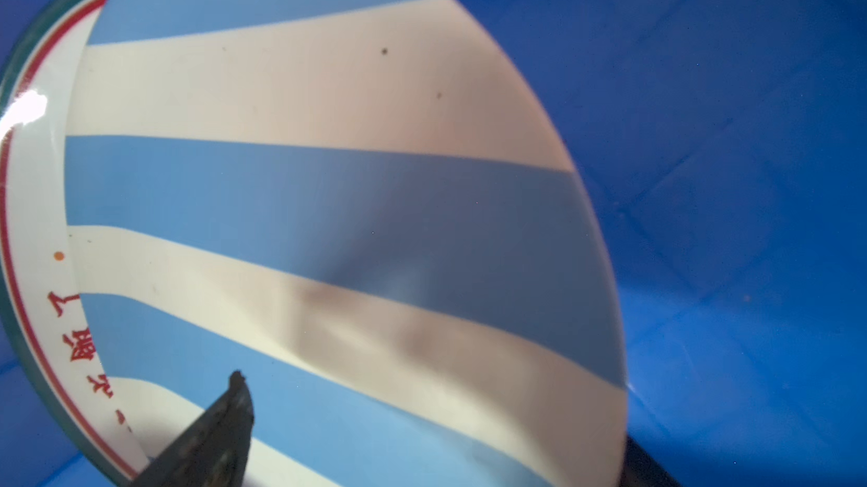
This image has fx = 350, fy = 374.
Operator: If you cut the picture in two and binned the half with the white lettered plate at column 36, row 213, which half, left or right, did you bin?
Robot: left
Operator: Say someone nudges the white lettered plate at column 36, row 213 straight away from the middle of the picture. Would it slide right or left?
Robot: left
